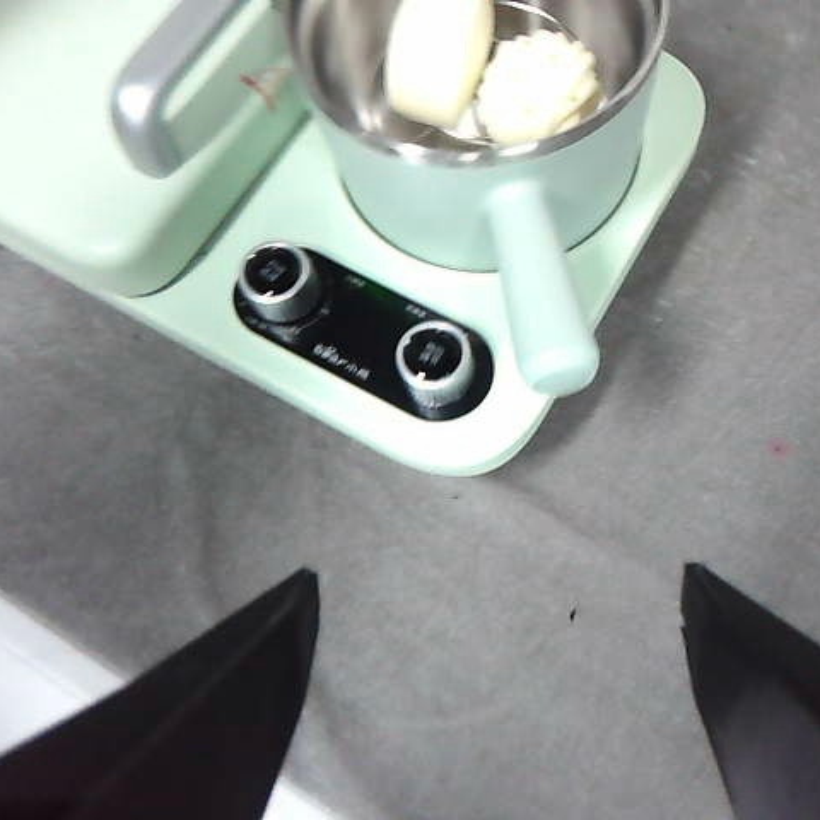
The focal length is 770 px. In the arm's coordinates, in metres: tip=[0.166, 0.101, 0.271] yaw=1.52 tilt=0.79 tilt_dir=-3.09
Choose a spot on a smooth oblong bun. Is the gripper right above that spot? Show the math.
Smooth oblong bun: pixel (438, 57)
Where the gripper would land: (551, 694)
Offset right in the picture ≈ -0.039 m
Offset up in the picture ≈ 0.241 m
Picture right, in the arm's axes = (cos(yaw), sin(yaw)) = (cos(1.52), sin(1.52)) = (0.051, 0.999)
Picture up, in the arm's axes = (-sin(yaw), cos(yaw)) = (-0.999, 0.051)
Move = offset right × picture right + offset up × picture up = -0.039 × (0.051, 0.999) + 0.241 × (-0.999, 0.051) = (-0.243, -0.027) m
Goal = tip + move = (0.166, 0.101) + (-0.243, -0.027) = (-0.077, 0.074) m
Distance to move = √((-0.243)² + (-0.027)²) = 0.244 m
Lined up (within 0.02 m)? 0.244 ≥ 0.02, so no
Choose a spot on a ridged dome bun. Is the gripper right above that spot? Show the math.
Ridged dome bun: pixel (535, 82)
Where the gripper would land: (551, 694)
Offset right in the picture ≈ 0.001 m
Offset up in the picture ≈ 0.234 m
Picture right, in the arm's axes = (cos(yaw), sin(yaw)) = (cos(1.52), sin(1.52)) = (0.051, 0.999)
Picture up, in the arm's axes = (-sin(yaw), cos(yaw)) = (-0.999, 0.051)
Move = offset right × picture right + offset up × picture up = 0.001 × (0.051, 0.999) + 0.234 × (-0.999, 0.051) = (-0.234, 0.013) m
Goal = tip + move = (0.166, 0.101) + (-0.234, 0.013) = (-0.068, 0.114) m
Distance to move = √((-0.234)² + 0.013²) = 0.234 m
Lined up (within 0.02 m)? 0.234 ≥ 0.02, so no
